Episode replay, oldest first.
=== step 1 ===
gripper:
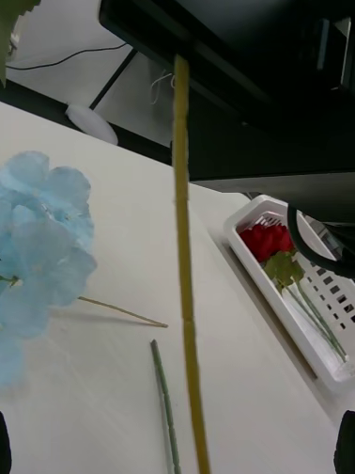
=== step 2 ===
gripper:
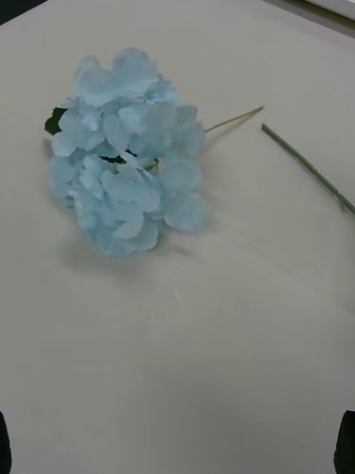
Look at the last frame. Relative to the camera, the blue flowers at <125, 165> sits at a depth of 281 millimeters.
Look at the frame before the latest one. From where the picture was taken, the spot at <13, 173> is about 266 millimeters away.
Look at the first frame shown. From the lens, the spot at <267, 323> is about 649 millimeters away.
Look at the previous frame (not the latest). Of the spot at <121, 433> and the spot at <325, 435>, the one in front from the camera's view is the spot at <121, 433>.
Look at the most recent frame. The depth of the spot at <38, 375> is 275 millimeters.
